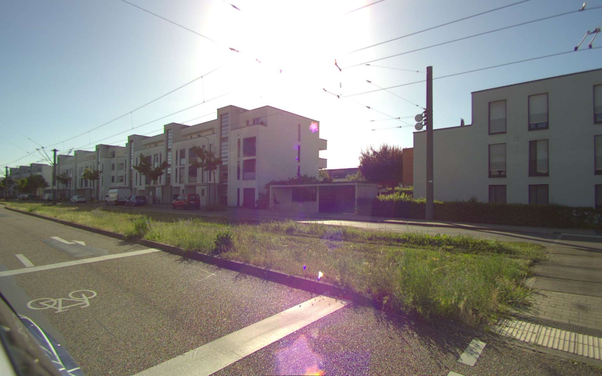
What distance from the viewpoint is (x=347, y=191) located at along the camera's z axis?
25.2m

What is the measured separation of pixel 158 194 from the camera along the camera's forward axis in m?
54.5

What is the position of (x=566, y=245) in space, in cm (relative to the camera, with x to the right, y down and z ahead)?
(860, 181, 998)

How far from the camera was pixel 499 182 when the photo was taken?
21.4m

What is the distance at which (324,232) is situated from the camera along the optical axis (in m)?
11.3

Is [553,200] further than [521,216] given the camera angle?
Yes

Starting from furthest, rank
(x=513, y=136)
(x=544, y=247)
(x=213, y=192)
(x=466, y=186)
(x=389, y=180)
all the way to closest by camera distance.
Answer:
(x=213, y=192) > (x=389, y=180) > (x=466, y=186) > (x=513, y=136) > (x=544, y=247)

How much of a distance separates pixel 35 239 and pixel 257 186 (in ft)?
90.2

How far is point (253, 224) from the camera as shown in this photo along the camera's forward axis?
1660cm

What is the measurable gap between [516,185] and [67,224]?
26.3m

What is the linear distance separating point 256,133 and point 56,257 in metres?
31.7

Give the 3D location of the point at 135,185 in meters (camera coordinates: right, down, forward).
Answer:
(-31.09, -0.18, 60.67)

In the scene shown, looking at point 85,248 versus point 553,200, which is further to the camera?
point 553,200

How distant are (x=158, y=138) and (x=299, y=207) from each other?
36.4 m

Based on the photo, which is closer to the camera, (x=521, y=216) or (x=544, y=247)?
(x=544, y=247)

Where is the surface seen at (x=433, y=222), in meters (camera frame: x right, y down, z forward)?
(8.45, 2.12, 19.27)

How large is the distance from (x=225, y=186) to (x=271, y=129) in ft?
32.0

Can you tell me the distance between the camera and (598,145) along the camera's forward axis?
18.4 metres

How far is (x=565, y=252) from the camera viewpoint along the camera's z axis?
28.4ft

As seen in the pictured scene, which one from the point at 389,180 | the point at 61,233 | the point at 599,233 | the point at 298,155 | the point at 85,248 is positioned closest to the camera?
the point at 85,248

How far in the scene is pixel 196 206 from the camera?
34.1 m

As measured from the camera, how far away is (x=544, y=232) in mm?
14332

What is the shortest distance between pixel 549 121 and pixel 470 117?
4479 millimetres
